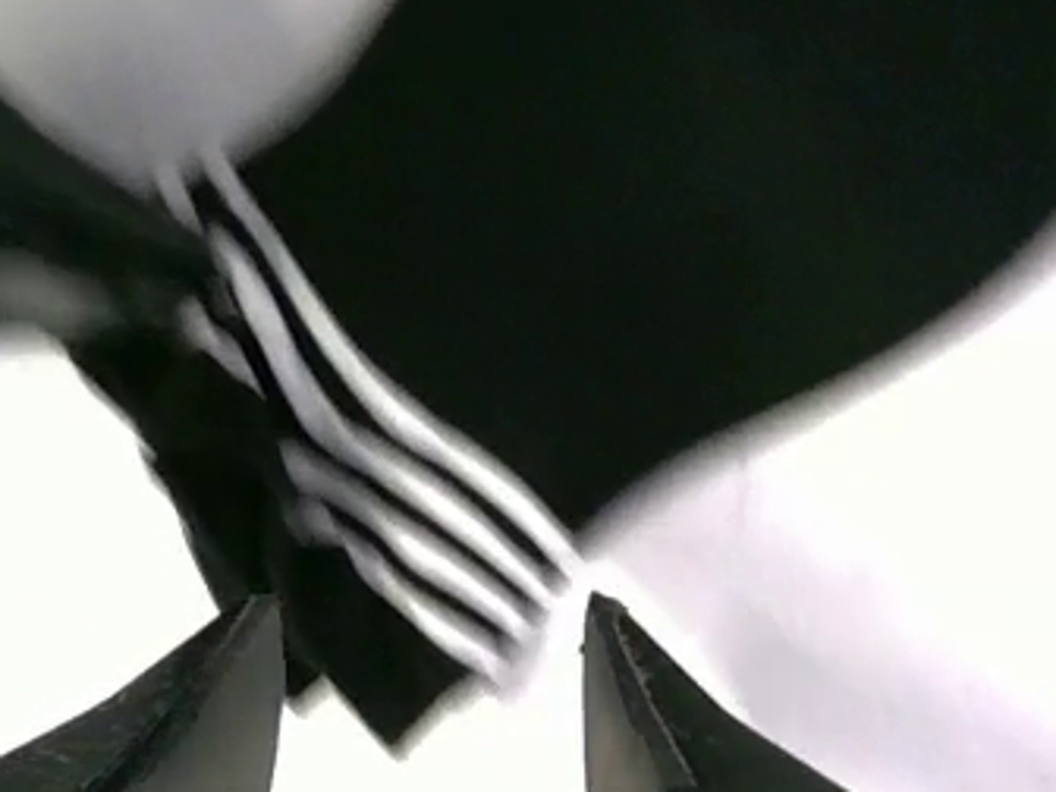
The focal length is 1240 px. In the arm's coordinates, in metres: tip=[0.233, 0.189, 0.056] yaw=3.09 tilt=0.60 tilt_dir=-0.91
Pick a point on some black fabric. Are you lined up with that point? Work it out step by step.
Black fabric: at (793, 20)
Going straight down, the gripper lands at: (566, 479)
Error right in the picture ≈ 0.028 m
Error up in the picture ≈ 0.067 m
Picture right, in the arm's axes = (cos(yaw), sin(yaw)) = (cos(3.09), sin(3.09)) = (-0.999, 0.052)
Picture up, in the arm's axes = (-sin(yaw), cos(yaw)) = (-0.052, -0.999)
Move = error right · picture right + error up · picture up = 0.028 · (-0.999, 0.052) + 0.067 · (-0.052, -0.999) = (-0.031, -0.065) m
Goal = tip + move = (0.233, 0.189) + (-0.031, -0.065) = (0.202, 0.124) m
Distance to move = √((-0.031)² + (-0.065)²) = 0.072 m
Lined up (within 0.02 m)? 0.072 ≥ 0.02, so no
